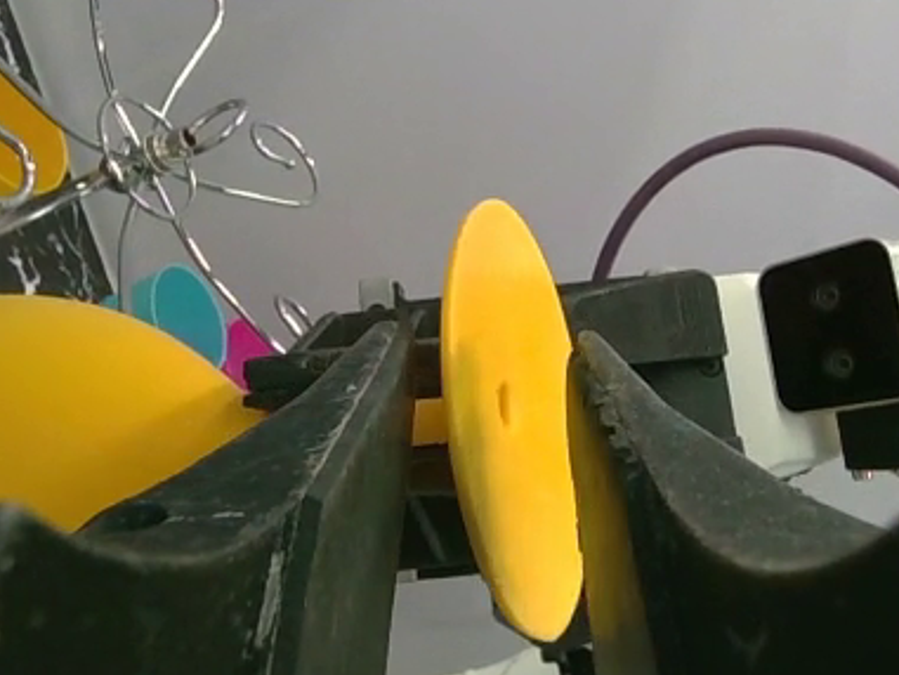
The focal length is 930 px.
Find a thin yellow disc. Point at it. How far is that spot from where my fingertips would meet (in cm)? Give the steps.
Where the fingertips would meet: at (486, 334), depth ≈ 14.9 cm
Thin yellow disc: at (506, 345), depth ≈ 15.5 cm
Ahead = object depth - fingertip depth = 15.5 - 14.9 = 0.6 cm
Right of the fingertips ≈ 0.3 cm
Down from the fingertips ≈ 0.3 cm
Total distance = √(ahead² + right² + down²) = √(0.6² + 0.3² + 0.3²) = 0.7 cm
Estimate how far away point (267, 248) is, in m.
0.87
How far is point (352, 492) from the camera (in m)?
0.09
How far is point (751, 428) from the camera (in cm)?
24.8
